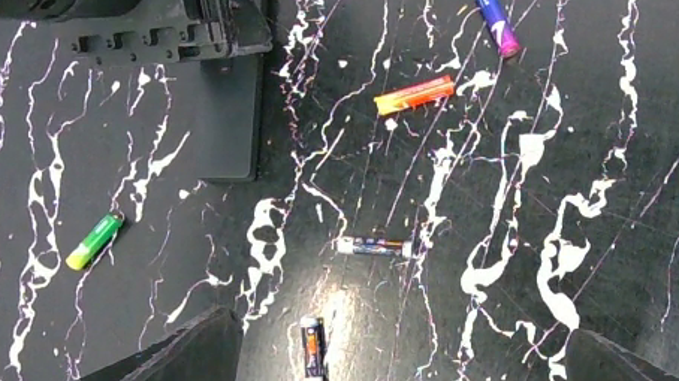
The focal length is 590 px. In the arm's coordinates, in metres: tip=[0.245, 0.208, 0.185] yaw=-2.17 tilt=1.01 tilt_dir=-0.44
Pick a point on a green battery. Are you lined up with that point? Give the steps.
Green battery: at (111, 221)
Going straight down, the gripper lands at: (484, 347)
Error right in the picture ~ -0.227 m
Error up in the picture ~ 0.080 m
Picture right, in the arm's axes = (cos(yaw), sin(yaw)) = (cos(-2.17), sin(-2.17)) = (-0.564, -0.826)
Picture up, in the arm's axes = (-sin(yaw), cos(yaw)) = (0.826, -0.564)
Move = error right * picture right + error up * picture up = -0.227 * (-0.564, -0.826) + 0.080 * (0.826, -0.564) = (0.194, 0.142) m
New position = tip + move = (0.245, 0.208) + (0.194, 0.142) = (0.439, 0.350) m
Length of the move = sqrt(0.194**2 + 0.142**2) = 0.240 m
Lined up (within 0.02 m)? 0.240 >= 0.02, so no
